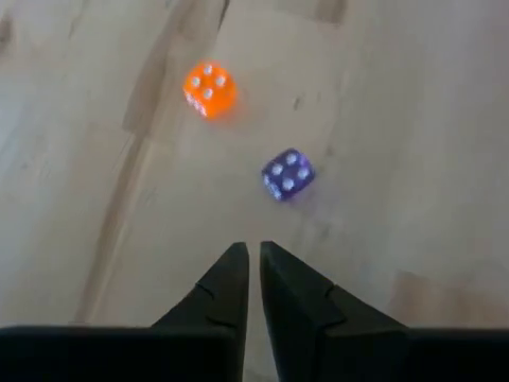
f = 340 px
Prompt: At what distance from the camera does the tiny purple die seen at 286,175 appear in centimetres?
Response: Around 11.3cm.

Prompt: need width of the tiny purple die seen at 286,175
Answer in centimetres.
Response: Around 1.6cm.

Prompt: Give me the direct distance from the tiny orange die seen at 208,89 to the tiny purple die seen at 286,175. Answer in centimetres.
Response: Around 3.9cm.

